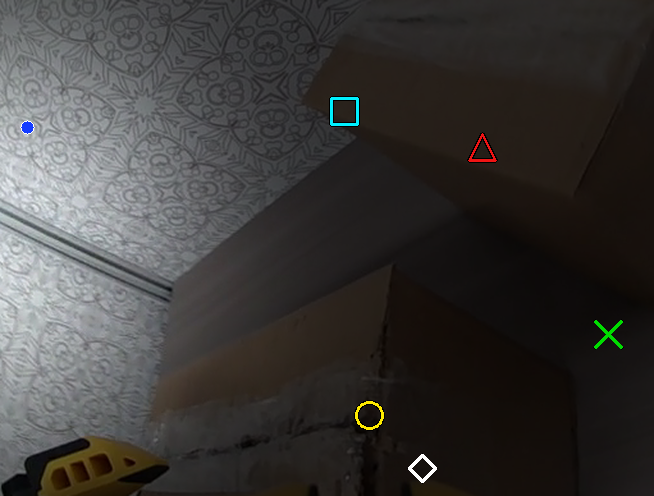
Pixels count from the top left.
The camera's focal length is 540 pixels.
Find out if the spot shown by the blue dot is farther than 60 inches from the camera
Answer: No.
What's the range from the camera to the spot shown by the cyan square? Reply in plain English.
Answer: It's about 11.8 inches away.
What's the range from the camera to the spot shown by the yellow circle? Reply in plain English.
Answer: Its depth is about 7.0 inches.
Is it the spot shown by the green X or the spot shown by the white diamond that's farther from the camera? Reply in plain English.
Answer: I'd go with the spot shown by the green X.
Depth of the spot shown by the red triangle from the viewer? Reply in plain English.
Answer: About 7.9 inches from the camera.
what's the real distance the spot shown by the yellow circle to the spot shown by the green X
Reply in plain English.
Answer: Just about 7.3 inches.
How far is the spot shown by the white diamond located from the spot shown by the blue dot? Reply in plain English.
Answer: Estimated: 27.0 inches.
